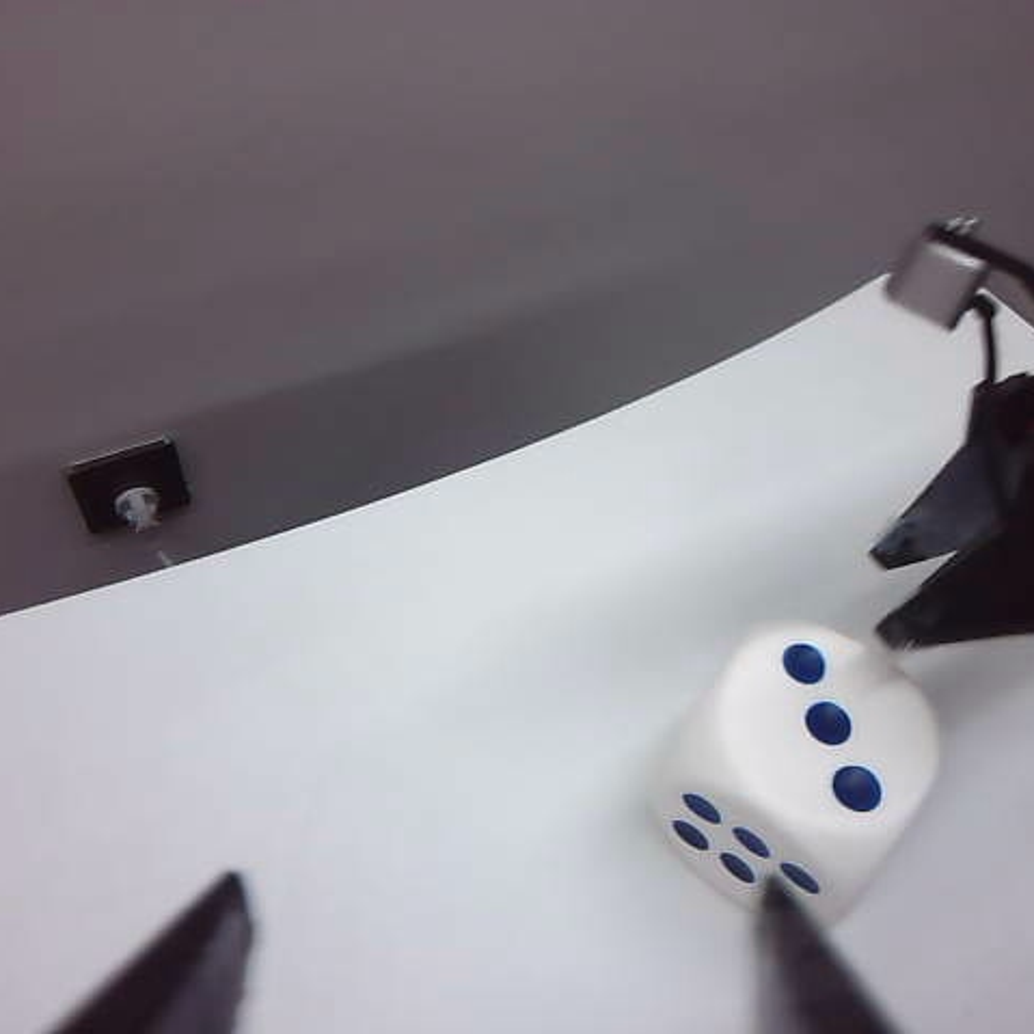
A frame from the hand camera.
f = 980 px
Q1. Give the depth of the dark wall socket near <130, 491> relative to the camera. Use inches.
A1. Roughly 32.9 inches.

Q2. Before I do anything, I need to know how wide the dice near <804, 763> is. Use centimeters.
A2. Roughly 7.6 centimeters.

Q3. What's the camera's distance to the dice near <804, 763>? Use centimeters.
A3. Roughly 32.7 centimeters.

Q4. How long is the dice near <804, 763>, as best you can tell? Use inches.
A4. Roughly 4.4 inches.

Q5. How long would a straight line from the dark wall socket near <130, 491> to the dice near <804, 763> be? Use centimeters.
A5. Roughly 69.5 centimeters.

